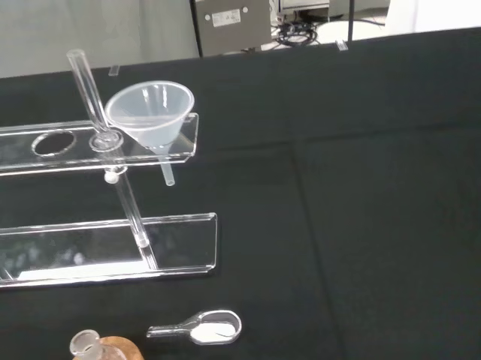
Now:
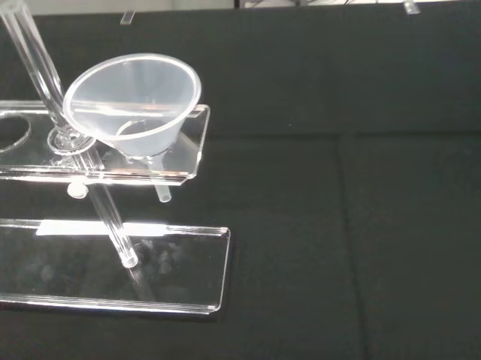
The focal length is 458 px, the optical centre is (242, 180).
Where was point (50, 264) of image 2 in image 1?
[80, 252]
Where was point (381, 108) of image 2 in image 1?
[322, 120]
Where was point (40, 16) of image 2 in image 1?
[40, 75]
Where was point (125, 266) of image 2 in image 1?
[139, 246]
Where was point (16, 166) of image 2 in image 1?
[70, 161]
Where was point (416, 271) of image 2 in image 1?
[355, 228]
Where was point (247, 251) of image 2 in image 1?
[231, 228]
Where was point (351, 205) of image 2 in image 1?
[305, 189]
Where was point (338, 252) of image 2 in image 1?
[298, 221]
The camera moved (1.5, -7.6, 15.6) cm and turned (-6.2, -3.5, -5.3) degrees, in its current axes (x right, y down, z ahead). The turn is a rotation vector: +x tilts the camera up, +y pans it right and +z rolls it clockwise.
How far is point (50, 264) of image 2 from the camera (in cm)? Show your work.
Same point in image 1: (80, 252)
Lens distortion: small
Corrected for the turn = (80, 252) rotated by (6.2, 3.5, 5.3) degrees = (109, 188)
Parallax in y = 188 - 264 = -76 px
Pixels from centre = 188 - 180 = 8 px
Depth = (focal length * move down - pixels from centre * move ahead) / parallax = (458 * (-7.6) - 8 * 15.6) / (-76) = (-3480.8 - 124.8) / (-76) = -3605.6 / (-76) = 47.4 cm
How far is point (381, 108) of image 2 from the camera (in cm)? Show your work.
Same point in image 1: (322, 120)
Lens distortion: small
Corrected for the turn = (322, 120) rotated by (6.2, 3.5, 5.3) degrees = (361, 77)
Parallax in y = 77 - 108 = -31 px
Pixels from centre = 77 - 180 = -103 px
Depth = (focal length * move down - pixels from centre * move ahead) / parallax = (458 * (-7.6) - (-103) * 15.6) / (-31) = (-3480.8 - (-1606.8)) / (-31) = -1874 / (-31) = 60.5 cm
